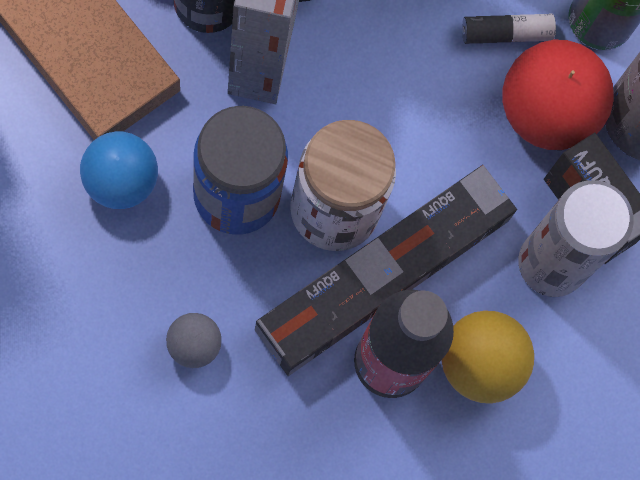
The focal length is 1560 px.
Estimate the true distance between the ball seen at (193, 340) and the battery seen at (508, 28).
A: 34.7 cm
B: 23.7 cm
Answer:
A
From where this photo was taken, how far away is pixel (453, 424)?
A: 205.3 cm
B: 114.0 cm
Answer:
B
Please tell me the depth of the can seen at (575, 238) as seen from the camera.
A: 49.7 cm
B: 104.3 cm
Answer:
B
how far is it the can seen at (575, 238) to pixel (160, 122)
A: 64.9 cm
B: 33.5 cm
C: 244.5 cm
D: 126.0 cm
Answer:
B
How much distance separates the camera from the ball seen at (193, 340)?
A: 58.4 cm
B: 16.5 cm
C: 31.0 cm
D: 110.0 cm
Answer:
D
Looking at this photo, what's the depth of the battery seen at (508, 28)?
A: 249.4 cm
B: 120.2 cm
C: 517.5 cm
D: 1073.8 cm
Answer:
B
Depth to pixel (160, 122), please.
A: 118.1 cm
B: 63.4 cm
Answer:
A
